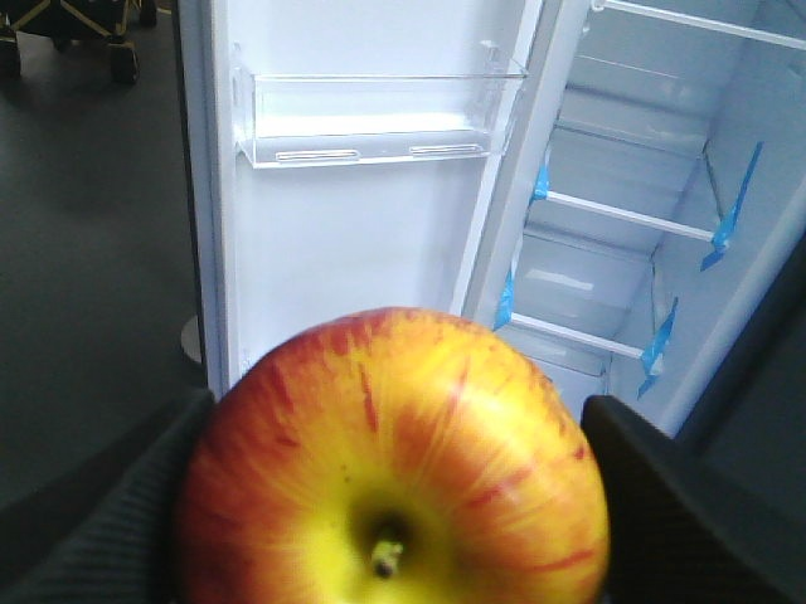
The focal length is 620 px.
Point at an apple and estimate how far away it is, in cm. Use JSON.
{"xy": [393, 459], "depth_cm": 8.7}
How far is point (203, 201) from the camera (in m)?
0.655
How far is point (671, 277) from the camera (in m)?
1.188
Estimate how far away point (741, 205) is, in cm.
94.0
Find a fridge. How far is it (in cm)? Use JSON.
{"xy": [572, 175], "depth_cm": 129.0}
